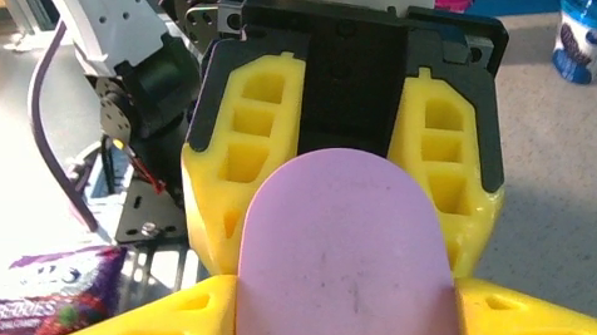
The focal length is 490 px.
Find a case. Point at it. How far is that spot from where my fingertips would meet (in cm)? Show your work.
Where the fingertips would meet: pixel (349, 305), depth ≈ 9.3 cm
Case: pixel (346, 300), depth ≈ 8.7 cm
Forward = object depth - fingertip depth = 8.7 - 9.3 = -0.6 cm
Right of the fingertips ≈ 0.0 cm
Down from the fingertips ≈ -0.3 cm
Straight-line distance = √(forward² + right² + down²) = √((-0.6)² + 0.0² + (-0.3)²) = 0.7 cm
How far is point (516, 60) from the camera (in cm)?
63.6
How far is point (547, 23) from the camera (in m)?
0.698
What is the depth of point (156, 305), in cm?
7.9
